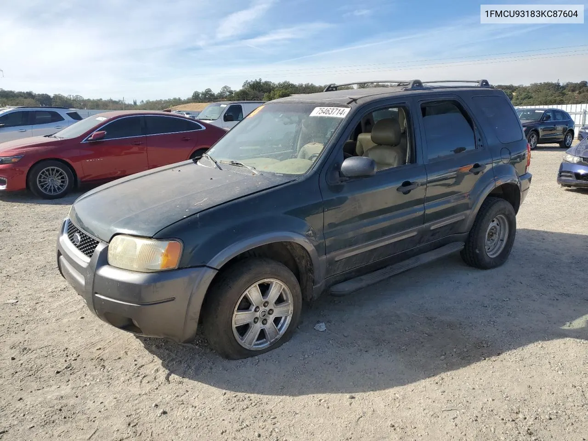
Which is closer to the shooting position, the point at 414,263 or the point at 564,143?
the point at 414,263

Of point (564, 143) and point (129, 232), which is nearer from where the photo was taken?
point (129, 232)

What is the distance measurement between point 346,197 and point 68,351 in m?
2.39

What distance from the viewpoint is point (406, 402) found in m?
2.85

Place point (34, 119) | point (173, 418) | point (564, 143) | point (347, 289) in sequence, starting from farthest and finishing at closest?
point (564, 143) > point (34, 119) > point (347, 289) > point (173, 418)

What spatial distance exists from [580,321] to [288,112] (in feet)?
10.2

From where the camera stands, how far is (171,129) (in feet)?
31.4

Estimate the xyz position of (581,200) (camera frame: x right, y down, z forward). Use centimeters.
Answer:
(533, -38, 855)

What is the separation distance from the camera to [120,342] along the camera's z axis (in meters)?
3.54

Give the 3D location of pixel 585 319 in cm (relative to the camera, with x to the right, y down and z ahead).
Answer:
(246, 84, 388)

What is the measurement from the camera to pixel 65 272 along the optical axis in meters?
3.43

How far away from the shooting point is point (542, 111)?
17.2m

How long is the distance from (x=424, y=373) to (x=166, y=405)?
5.60 ft

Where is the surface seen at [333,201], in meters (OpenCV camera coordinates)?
(0.30, -0.15, 3.53)

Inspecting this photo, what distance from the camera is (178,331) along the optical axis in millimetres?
2965

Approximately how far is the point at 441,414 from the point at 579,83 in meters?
69.1

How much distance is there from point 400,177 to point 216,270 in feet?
6.21

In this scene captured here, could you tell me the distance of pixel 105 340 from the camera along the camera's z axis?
3.57 meters

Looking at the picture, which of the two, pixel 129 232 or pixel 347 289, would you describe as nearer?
pixel 129 232

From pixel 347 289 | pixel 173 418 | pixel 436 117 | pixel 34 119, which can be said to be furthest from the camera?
pixel 34 119

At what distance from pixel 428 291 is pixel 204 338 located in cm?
220

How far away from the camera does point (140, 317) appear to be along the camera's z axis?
287 cm

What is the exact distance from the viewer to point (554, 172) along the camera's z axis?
38.8 ft
